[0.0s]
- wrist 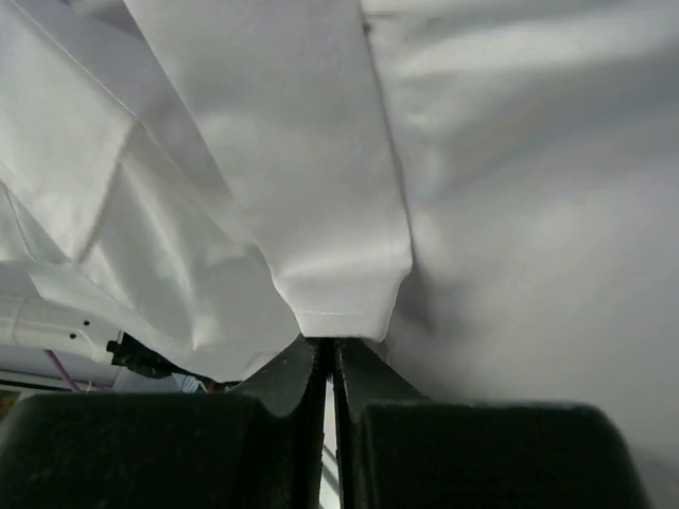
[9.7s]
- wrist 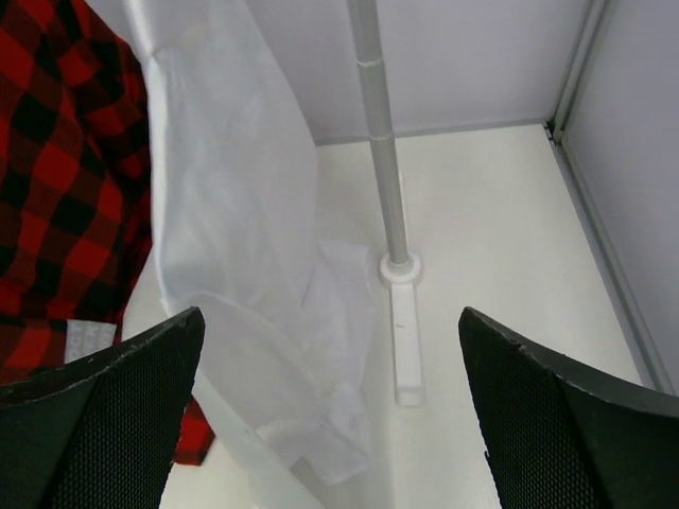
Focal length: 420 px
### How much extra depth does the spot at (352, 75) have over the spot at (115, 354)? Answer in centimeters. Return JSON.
{"estimate_cm": 59.2}

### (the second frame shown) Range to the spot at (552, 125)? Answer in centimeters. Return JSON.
{"estimate_cm": 73.5}

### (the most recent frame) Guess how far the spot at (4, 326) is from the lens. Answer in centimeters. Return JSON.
{"estimate_cm": 37.7}

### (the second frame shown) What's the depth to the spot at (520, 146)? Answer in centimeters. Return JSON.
{"estimate_cm": 69.9}

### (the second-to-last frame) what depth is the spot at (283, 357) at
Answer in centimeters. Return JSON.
{"estimate_cm": 9.8}

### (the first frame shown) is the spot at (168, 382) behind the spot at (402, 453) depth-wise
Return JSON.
{"estimate": true}

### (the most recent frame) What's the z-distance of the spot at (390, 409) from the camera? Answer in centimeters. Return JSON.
{"estimate_cm": 48.9}

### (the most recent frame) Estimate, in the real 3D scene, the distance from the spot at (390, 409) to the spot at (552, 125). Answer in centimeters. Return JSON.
{"estimate_cm": 57.9}

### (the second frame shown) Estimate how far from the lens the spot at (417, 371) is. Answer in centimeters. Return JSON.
{"estimate_cm": 49.3}

